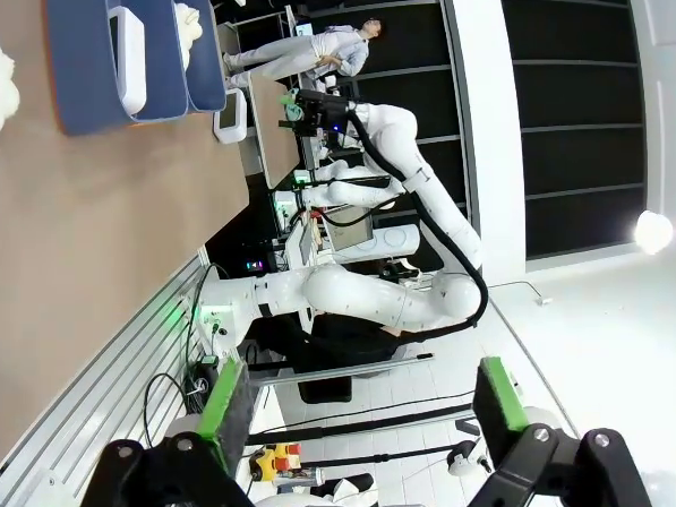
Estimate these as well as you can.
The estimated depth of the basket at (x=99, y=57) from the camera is 0.34 metres.
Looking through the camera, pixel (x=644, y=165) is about 3.77 metres away.
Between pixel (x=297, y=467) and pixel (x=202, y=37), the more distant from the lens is pixel (x=297, y=467).
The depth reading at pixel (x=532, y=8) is 3.33 metres.
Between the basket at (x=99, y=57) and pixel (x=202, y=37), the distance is 0.39 metres.
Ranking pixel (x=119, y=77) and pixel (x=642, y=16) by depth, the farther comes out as pixel (x=642, y=16).
